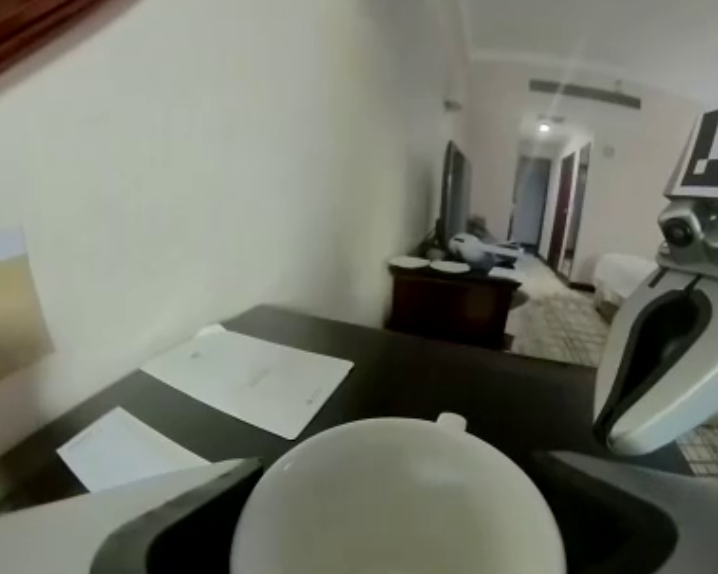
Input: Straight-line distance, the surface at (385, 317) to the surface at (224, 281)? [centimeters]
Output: 79.8 centimeters
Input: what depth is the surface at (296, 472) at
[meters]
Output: 0.082 meters
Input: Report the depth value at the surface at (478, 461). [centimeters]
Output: 8.6 centimeters
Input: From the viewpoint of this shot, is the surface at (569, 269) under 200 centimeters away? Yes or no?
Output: no
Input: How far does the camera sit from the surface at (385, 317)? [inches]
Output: 44.7 inches
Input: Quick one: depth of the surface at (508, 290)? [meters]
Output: 0.890 meters
